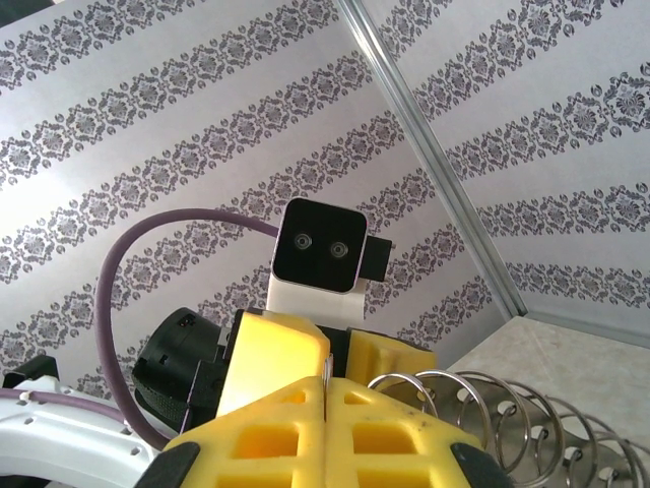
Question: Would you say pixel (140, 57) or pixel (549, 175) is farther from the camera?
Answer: pixel (140, 57)

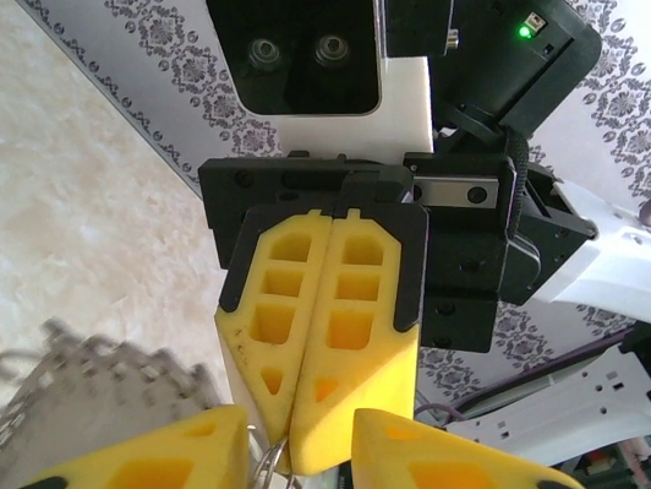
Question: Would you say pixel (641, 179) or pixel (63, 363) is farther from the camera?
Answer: pixel (641, 179)

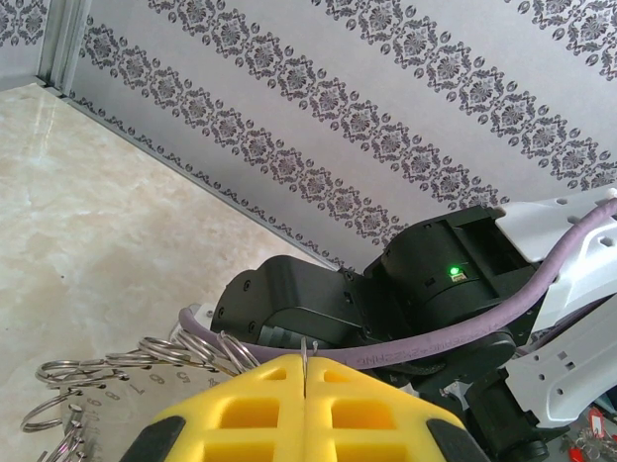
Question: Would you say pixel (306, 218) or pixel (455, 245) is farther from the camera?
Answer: pixel (306, 218)

